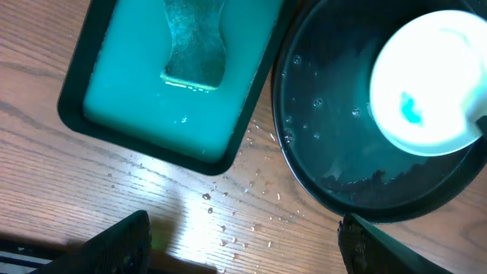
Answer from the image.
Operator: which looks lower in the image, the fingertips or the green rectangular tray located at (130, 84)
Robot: In the image, the fingertips appear lower than the green rectangular tray located at (130, 84).
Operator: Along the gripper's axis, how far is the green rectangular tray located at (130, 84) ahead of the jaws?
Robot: 8.2 inches more.
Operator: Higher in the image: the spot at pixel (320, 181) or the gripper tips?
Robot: In the image, the spot at pixel (320, 181) appears higher than the gripper tips.
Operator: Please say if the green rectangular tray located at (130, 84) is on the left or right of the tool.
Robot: Looks like left.
